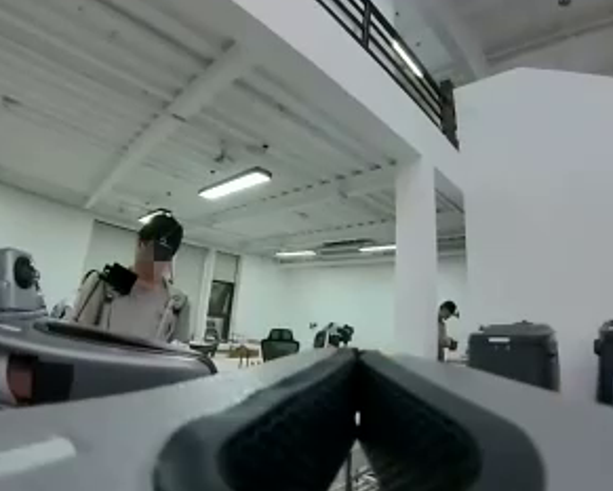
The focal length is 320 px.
Input: camera to point (523, 371) distance pls
a: 9.1 feet
b: 5.3 feet
Output: b
Input: From the viewpoint of this shot, is point (369, 298) under 12 feet away?
a: No
b: Yes
Output: a
Input: From where the camera is, is point (506, 76) the more distant one compared to point (544, 369)?
a: Yes
b: No
Output: a
Input: Determine whether point (87, 241) is positioned at a distance of less than 10 feet from the camera.
a: Yes
b: No
Output: b
